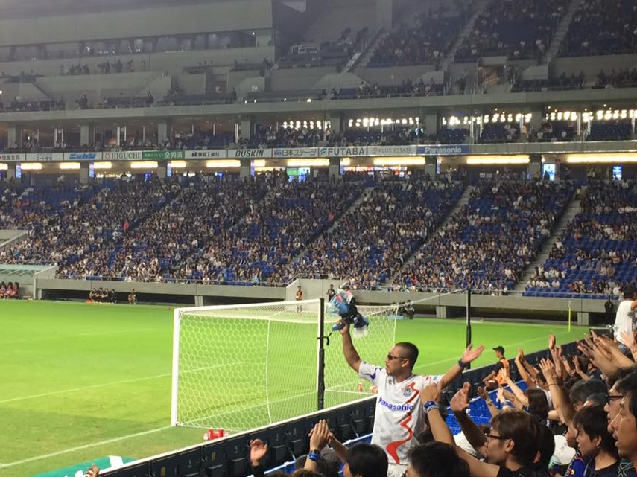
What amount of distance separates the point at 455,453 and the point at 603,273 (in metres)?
37.7

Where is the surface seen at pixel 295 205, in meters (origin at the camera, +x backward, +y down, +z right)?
(-54.90, -2.20, -1.55)

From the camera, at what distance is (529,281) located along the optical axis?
135ft

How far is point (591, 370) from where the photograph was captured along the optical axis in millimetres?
11200

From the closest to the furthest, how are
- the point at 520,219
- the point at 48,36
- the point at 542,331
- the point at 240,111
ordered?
1. the point at 542,331
2. the point at 520,219
3. the point at 240,111
4. the point at 48,36

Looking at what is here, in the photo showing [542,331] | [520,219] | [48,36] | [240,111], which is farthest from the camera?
[48,36]

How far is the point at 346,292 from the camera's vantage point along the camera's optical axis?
26.8ft

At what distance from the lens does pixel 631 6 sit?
57.8m

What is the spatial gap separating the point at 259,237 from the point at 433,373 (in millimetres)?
31784

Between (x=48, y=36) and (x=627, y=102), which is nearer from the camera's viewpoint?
(x=627, y=102)

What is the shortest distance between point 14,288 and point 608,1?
149 feet

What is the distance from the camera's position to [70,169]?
233ft

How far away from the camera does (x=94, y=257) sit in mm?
53904

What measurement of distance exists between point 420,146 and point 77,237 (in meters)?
24.4

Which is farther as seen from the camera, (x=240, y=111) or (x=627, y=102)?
(x=240, y=111)

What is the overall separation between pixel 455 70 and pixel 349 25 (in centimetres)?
1402

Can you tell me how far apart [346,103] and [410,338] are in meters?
28.7

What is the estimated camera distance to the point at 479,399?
1354 centimetres

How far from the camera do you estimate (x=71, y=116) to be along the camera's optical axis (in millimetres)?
63039

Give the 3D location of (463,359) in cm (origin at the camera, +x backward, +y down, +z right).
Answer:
(-645, 96, 114)

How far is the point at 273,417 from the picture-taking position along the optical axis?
1614 cm

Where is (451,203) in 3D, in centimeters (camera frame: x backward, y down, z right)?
(-5096, -218, 830)

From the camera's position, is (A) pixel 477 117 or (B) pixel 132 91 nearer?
(A) pixel 477 117
